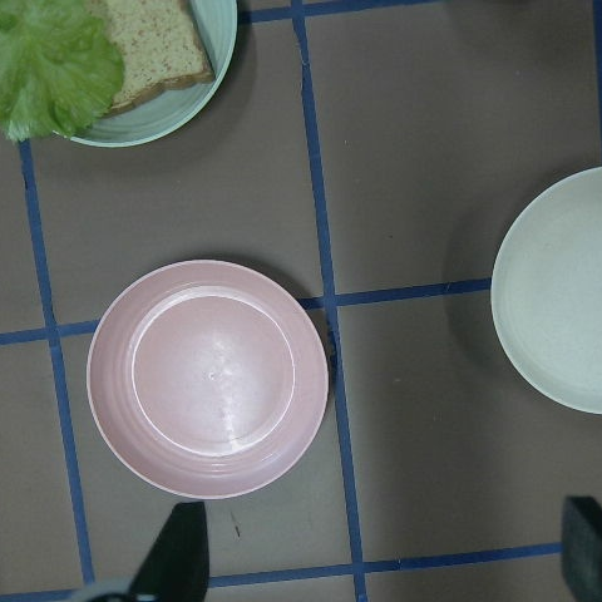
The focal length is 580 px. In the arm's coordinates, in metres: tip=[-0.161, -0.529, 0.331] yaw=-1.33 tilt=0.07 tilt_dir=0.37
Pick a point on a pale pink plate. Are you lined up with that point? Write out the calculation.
Pale pink plate: at (208, 378)
Going straight down, the gripper lands at: (357, 353)
Offset right in the image ≈ -0.129 m
Offset up in the image ≈ -0.019 m
Image right, in the arm's axes = (cos(yaw), sin(yaw)) = (cos(-1.33), sin(-1.33)) = (0.238, -0.971)
Image up, in the arm's axes = (-sin(yaw), cos(yaw)) = (0.971, 0.238)
Move = offset right · image right + offset up · image up = -0.129 · (0.238, -0.971) + (-0.019) · (0.971, 0.238) = (-0.049, 0.121) m
New position = tip + move = (-0.161, -0.529) + (-0.049, 0.121) = (-0.210, -0.408) m
Length of the move = √((-0.049)² + 0.121²) = 0.131 m
Lined up (within 0.02 m)? 0.131 ≥ 0.02, so no
